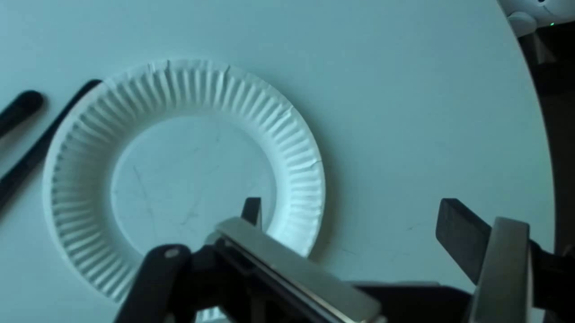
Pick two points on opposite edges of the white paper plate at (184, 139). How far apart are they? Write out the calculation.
Real size: about 21.9 cm
Opposite edges: (44, 204), (313, 139)
Size in the image = sqrt((313 - 44)^2 + (204 - 139)^2) = 277 px
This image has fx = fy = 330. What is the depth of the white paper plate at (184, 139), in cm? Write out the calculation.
Distance = focal length * real size / size in the image = 330 * 21.9 / 277 = 26.1 cm
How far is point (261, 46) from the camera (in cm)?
27.8
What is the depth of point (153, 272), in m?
0.09
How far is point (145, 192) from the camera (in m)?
0.28
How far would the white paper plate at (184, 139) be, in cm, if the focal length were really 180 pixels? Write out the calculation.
Distance = focal length * real size / size in the image = 180 * 21.9 / 277 = 14.2 cm
